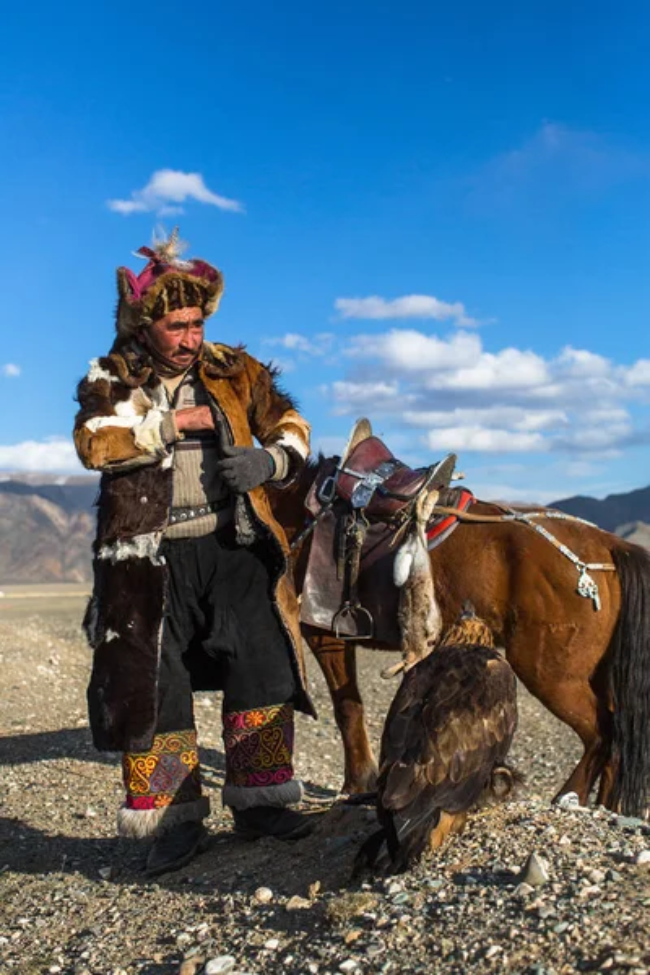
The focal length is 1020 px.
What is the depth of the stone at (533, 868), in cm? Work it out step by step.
Edge pixels: (533, 852), (533, 887)
True size ~ 9.8 cm
Apparent size = 887 - 852 = 35 px
Depth = focal length * true size / apparent size = 1020 * 9.8 / 35 = 285.6 cm
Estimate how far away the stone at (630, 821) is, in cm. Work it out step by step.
Edge pixels: (613, 819), (643, 825)
True size ~ 10.9 cm
Apparent size = sqrt((643 - 613)**2 + (825 - 819)**2) = 31 px
Depth = focal length * true size / apparent size = 1020 * 10.9 / 31 = 358.6 cm
